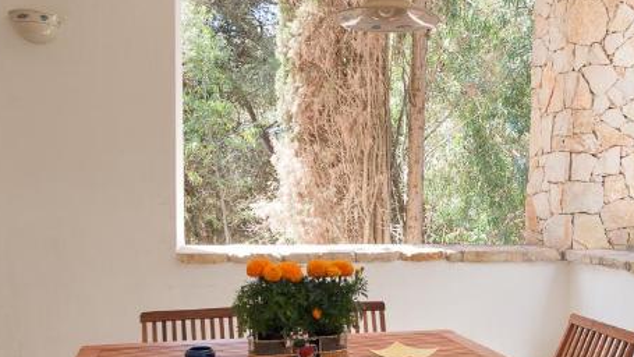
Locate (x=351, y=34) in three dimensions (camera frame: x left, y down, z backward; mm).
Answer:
(-301, -1207, -6532)

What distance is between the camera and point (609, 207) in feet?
13.9

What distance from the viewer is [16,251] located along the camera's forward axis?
12.9ft

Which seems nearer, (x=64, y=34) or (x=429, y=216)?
(x=64, y=34)

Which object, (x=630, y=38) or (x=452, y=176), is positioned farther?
(x=452, y=176)

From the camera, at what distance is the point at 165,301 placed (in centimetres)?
399

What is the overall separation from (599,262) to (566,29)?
1.36m

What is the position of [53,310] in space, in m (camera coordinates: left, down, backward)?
(1.38, 0.70, -3.92)

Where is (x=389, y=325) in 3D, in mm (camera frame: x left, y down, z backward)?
(-407, 826, -4124)

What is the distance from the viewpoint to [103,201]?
13.1 feet

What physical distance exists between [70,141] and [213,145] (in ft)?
17.4

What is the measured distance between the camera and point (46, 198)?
395 centimetres

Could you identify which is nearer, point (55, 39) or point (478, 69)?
point (55, 39)

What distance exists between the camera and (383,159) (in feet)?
22.1

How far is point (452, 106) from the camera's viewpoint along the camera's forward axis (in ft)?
27.3

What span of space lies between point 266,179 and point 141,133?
530 cm

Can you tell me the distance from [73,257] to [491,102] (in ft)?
17.8

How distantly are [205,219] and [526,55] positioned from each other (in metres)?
4.21

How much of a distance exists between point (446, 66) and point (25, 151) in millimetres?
5351

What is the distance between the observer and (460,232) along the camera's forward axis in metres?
8.41

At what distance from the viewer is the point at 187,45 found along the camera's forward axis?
9395mm
